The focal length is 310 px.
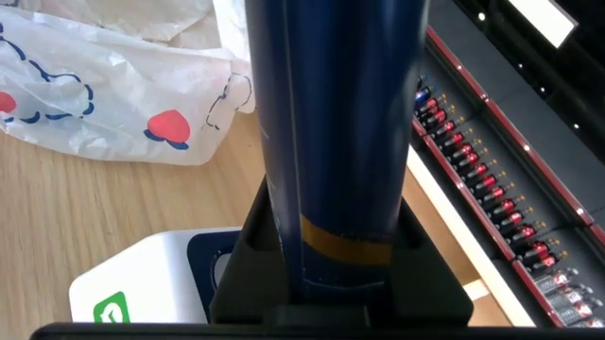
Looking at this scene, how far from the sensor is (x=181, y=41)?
35.7 cm

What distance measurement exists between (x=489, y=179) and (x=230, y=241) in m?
1.818

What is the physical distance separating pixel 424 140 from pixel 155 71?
5.906ft

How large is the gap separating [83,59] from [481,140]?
1953 millimetres

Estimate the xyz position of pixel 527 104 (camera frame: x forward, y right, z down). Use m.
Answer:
(1.713, 1.264, -0.369)

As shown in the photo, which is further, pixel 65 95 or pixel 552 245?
pixel 552 245

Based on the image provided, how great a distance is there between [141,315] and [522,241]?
6.116ft

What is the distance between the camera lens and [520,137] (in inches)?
64.59

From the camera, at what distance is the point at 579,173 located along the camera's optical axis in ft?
5.082

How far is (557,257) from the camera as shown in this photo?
1499 mm

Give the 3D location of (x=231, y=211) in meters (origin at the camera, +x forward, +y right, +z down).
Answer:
(0.273, -0.062, 0.036)

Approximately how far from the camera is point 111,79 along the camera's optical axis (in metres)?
0.176

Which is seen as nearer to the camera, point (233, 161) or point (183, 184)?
point (183, 184)

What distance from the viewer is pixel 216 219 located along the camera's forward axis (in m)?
0.249

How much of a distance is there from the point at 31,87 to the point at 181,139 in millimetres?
80

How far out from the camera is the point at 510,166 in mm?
1668

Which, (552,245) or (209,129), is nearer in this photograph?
(209,129)

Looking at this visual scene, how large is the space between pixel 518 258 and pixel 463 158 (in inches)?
22.28

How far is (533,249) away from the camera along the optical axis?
1.501 meters

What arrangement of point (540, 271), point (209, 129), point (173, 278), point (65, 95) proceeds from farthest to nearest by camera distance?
point (540, 271) > point (209, 129) > point (65, 95) > point (173, 278)

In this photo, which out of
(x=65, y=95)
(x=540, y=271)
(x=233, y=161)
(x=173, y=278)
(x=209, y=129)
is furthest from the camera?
(x=540, y=271)

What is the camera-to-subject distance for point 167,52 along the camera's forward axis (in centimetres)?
19.8

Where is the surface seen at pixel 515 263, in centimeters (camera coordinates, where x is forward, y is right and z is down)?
(149.5, 104.2, 45.7)
